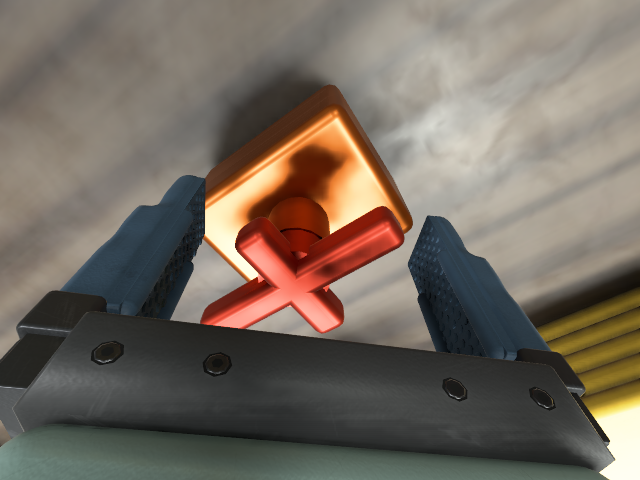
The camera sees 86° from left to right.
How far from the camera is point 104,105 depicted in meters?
0.195

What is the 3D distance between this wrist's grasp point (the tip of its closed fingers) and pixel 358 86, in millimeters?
90

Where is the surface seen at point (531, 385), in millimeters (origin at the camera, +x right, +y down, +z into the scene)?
(42, 29, 68)

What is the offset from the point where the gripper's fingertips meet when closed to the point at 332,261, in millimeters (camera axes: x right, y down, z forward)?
(7, 14, -33)

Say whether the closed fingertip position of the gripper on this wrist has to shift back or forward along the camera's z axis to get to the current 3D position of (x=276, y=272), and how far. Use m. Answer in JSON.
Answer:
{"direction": "back", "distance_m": 0.030}

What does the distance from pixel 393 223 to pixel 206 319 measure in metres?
0.083

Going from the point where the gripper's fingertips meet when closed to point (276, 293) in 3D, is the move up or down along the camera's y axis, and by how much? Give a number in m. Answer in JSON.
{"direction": "down", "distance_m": 0.027}

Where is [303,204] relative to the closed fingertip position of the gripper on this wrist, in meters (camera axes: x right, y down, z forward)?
(-0.005, -0.009, 0.002)

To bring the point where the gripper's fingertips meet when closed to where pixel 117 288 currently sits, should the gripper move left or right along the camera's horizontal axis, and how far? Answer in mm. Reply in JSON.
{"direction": "left", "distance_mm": 46}

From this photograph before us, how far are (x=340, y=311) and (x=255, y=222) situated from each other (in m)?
0.050

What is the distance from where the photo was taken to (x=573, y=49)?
182mm

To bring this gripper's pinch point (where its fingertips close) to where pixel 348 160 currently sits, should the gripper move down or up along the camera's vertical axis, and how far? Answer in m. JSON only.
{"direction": "up", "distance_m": 0.028}

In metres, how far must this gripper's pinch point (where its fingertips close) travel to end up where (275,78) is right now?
0.091

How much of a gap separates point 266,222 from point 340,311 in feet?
0.157

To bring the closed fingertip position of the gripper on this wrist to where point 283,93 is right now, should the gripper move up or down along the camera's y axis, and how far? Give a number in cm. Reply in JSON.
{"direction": "up", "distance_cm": 7.5}

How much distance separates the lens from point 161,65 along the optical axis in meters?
0.184

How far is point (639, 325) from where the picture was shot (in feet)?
0.827

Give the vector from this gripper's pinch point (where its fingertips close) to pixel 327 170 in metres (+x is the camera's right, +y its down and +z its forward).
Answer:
(0.006, -0.024, 0.001)

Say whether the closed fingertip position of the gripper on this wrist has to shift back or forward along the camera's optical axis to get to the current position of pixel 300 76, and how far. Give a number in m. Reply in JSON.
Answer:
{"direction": "forward", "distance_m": 0.034}

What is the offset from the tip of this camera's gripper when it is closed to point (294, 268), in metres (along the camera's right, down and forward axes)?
(-0.007, 0.017, -0.029)
